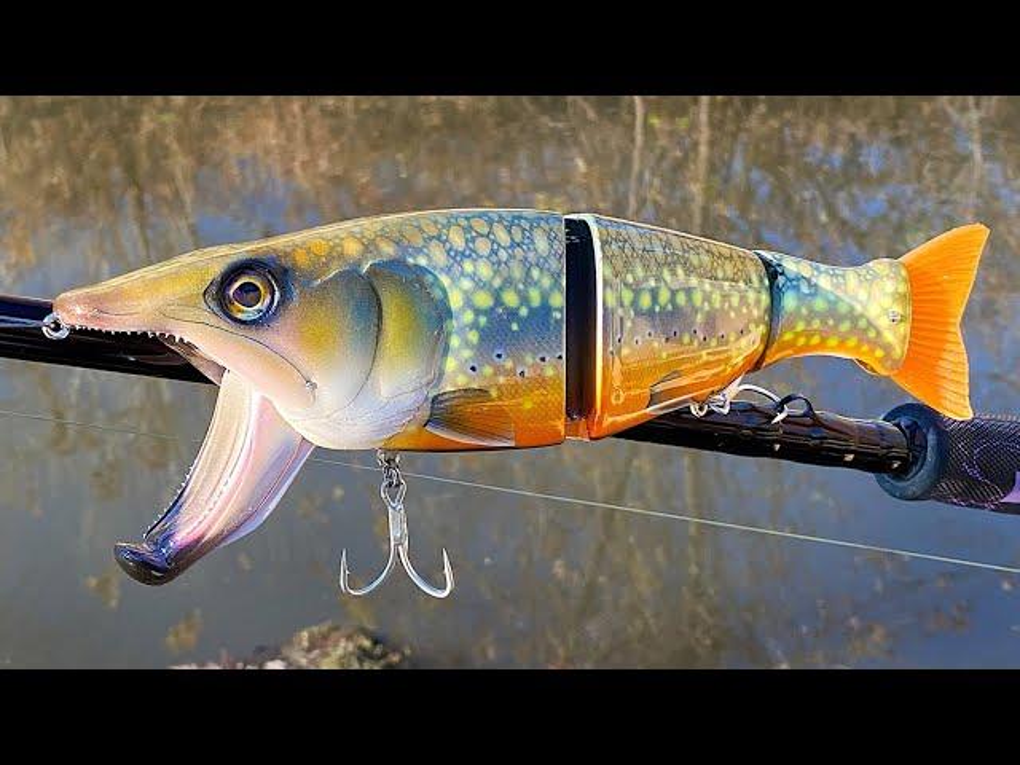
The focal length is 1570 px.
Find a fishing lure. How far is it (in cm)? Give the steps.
Pixel: (494, 343)
Endpoints: (67, 324), (966, 292)
Apparent size = sqrt((966 - 67)^2 + (324 - 292)^2) = 900 px
Real size: about 24.5 cm
Distance from the camera = focal length * real size / apparent size = 1570 * 24.5 / 900 = 42.7 cm
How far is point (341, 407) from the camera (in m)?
0.416
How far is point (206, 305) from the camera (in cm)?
41.1
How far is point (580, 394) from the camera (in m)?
0.432
